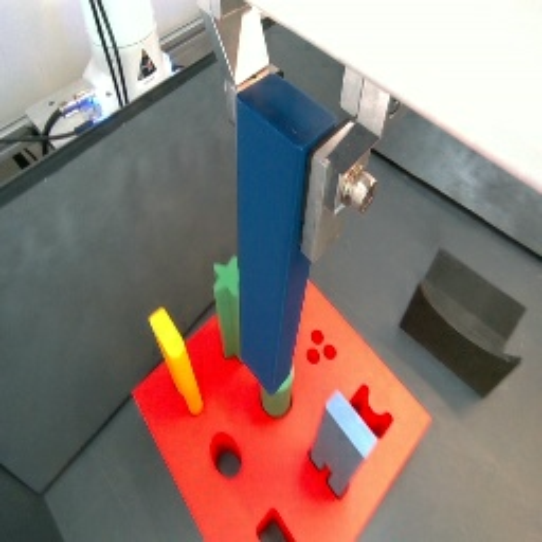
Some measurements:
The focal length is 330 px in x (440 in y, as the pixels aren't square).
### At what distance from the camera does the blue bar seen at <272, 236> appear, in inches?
5.7 in.

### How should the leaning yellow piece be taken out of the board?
Grip its upper end and pull along its length.

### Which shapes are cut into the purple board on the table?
The board is red, not purple.

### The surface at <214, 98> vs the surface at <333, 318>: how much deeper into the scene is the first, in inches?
2.5 in.

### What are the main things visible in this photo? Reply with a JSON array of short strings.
["gripper jaws", "dark blue bar", "board with holes", "yellow peg", "green star-shaped peg", "green round peg", "grey-blue notched block", "black block with a curved side", "white robot base"]

